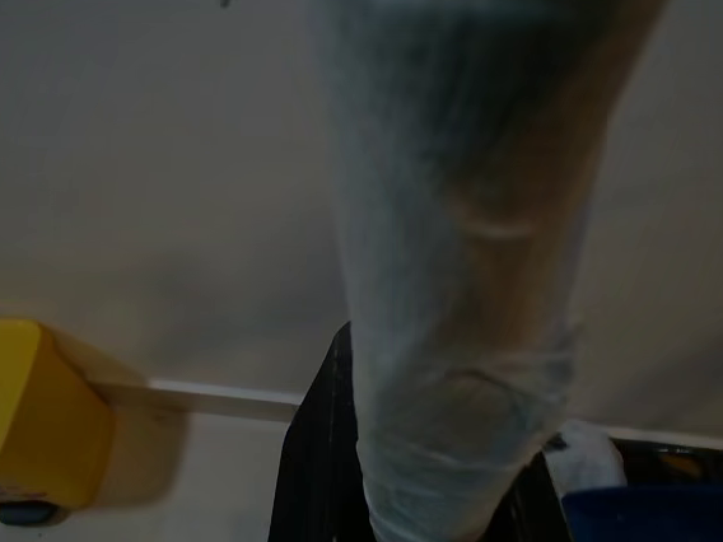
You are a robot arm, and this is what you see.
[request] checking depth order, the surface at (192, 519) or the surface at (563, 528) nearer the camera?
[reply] surface at (563, 528)
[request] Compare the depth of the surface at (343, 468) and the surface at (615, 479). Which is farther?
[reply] surface at (615, 479)
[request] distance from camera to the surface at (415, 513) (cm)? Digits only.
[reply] 6.2
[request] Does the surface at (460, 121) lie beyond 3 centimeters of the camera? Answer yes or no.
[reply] yes
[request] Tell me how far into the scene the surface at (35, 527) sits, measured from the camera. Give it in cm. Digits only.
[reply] 80.6
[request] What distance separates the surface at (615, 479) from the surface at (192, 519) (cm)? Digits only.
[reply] 62.4
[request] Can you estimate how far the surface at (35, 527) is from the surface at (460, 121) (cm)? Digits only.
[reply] 100.4
